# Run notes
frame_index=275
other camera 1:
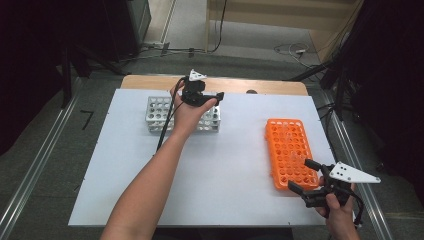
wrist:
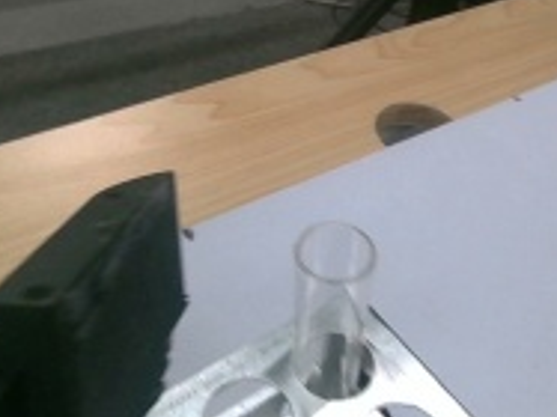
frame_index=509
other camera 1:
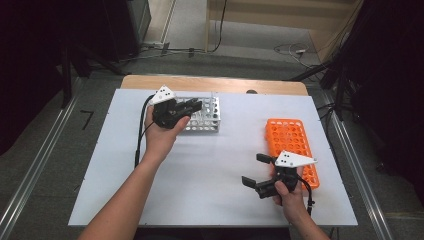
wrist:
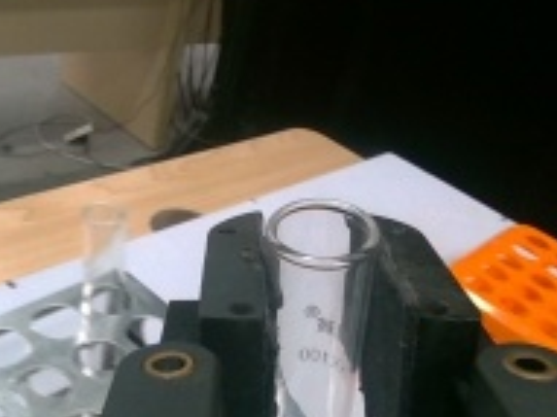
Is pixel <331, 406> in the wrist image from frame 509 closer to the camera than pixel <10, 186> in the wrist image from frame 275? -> Yes
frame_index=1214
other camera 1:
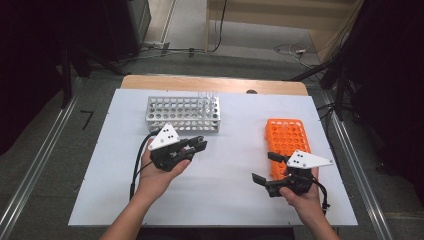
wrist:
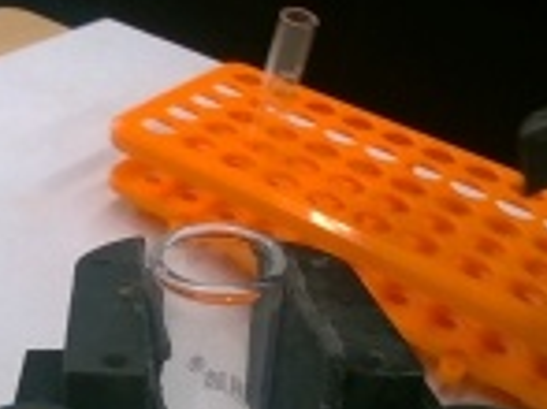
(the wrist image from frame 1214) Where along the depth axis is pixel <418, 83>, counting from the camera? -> About 47.3 inches
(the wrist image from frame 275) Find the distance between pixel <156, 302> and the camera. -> About 3.4 inches
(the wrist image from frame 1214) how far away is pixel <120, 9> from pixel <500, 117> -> About 26.2 inches
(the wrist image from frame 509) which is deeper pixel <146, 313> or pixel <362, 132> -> Pixel <362, 132>
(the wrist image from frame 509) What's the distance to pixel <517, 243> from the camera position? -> About 16.7 inches
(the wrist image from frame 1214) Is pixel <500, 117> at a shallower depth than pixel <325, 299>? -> No
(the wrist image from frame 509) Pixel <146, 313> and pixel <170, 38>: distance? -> About 66.4 inches
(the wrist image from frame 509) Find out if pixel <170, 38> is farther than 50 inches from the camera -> Yes
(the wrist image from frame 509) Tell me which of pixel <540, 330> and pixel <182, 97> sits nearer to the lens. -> Pixel <540, 330>
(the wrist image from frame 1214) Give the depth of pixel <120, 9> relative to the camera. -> About 56.5 inches
